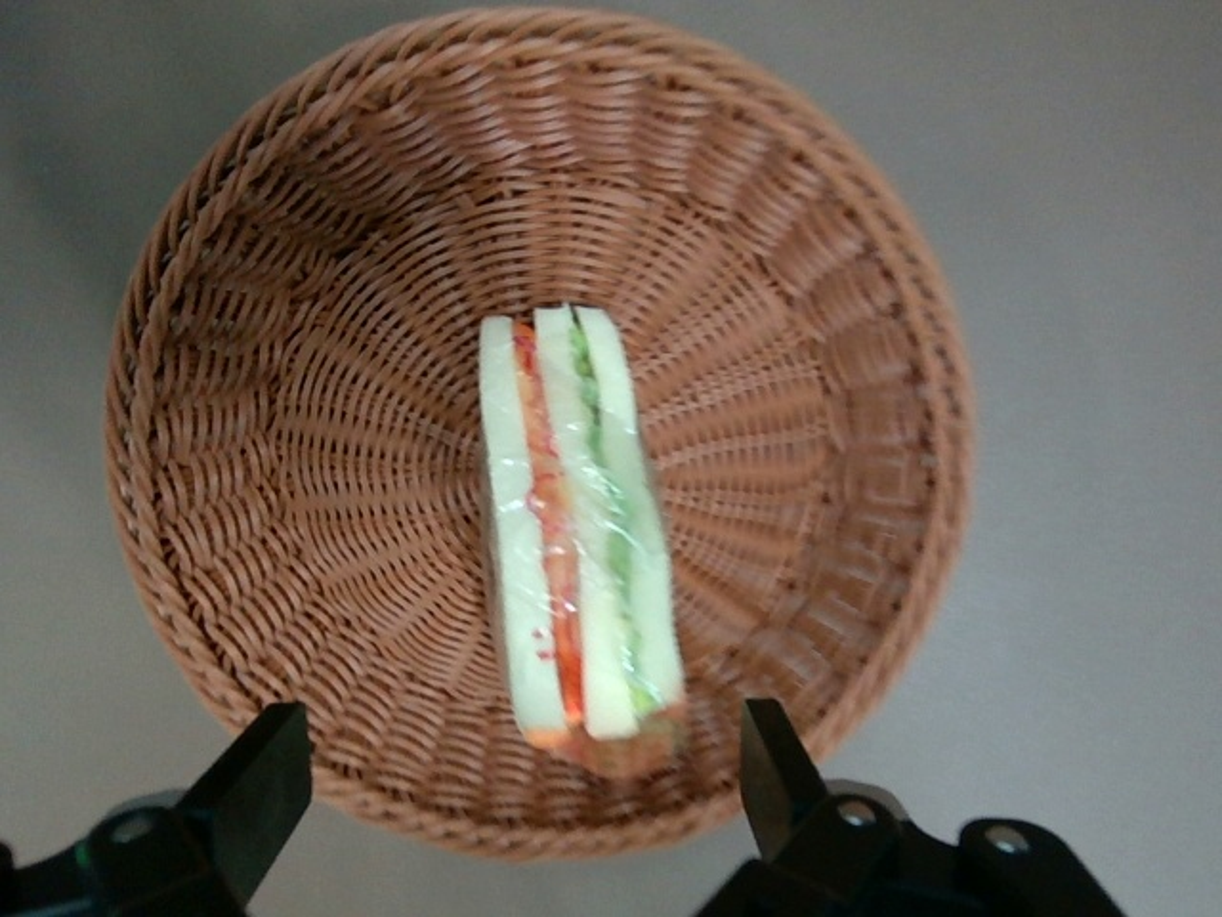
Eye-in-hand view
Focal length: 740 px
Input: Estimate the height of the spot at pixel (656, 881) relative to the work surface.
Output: about 0.0 centimetres
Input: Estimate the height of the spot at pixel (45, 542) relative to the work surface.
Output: about 0.0 centimetres
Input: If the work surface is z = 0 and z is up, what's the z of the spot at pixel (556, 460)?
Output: about 7.9 centimetres
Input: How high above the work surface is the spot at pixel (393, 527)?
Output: about 1.6 centimetres
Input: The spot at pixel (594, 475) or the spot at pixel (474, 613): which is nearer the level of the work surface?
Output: the spot at pixel (474, 613)
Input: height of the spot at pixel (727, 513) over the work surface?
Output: about 1.5 centimetres
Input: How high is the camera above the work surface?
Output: about 29.7 centimetres
